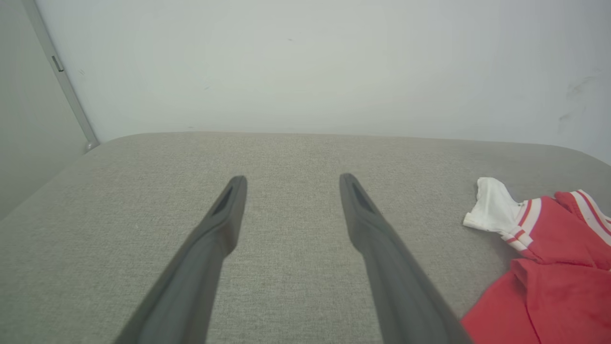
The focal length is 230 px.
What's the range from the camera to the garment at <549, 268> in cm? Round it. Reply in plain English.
Somewhere near 20 cm.

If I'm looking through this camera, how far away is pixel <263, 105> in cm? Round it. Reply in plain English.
Somewhere near 61 cm.

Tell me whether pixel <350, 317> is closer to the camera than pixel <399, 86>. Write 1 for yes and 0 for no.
1

